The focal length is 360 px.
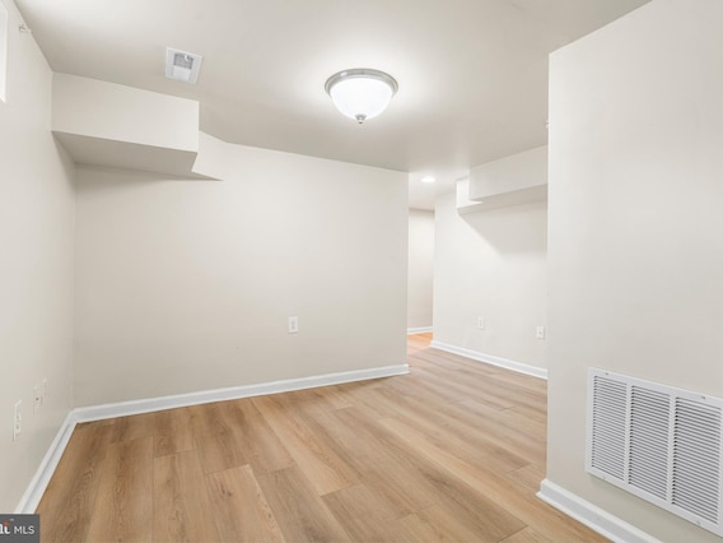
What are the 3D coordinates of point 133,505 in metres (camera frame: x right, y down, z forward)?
(-1.05, 1.08, 1.64)

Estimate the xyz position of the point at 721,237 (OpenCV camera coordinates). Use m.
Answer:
(1.21, -0.11, 1.21)

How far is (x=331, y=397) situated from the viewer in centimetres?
310

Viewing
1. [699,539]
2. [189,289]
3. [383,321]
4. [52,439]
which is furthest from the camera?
[383,321]

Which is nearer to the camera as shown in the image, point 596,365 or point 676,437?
point 676,437

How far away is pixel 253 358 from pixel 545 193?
3.14 metres

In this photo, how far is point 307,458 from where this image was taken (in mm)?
2078

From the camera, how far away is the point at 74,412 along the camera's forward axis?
2525mm

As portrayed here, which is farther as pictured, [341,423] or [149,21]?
[341,423]

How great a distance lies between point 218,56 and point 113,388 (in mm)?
2413

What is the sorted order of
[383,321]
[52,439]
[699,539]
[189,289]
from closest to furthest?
[699,539]
[52,439]
[189,289]
[383,321]

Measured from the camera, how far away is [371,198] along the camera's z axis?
3.73 m

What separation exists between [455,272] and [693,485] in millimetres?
3648

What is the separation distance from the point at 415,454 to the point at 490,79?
2229mm

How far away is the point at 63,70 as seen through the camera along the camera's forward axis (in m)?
2.00

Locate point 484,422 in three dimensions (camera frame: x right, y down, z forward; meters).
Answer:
(0.89, 1.10, 2.61)

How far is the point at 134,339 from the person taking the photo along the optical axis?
2726 mm

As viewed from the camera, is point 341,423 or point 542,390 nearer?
point 341,423

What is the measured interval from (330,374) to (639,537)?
8.18 feet

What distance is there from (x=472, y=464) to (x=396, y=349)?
1855 mm

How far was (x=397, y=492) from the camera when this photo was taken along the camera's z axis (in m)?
1.76

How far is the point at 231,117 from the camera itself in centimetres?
256

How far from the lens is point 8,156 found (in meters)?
1.39
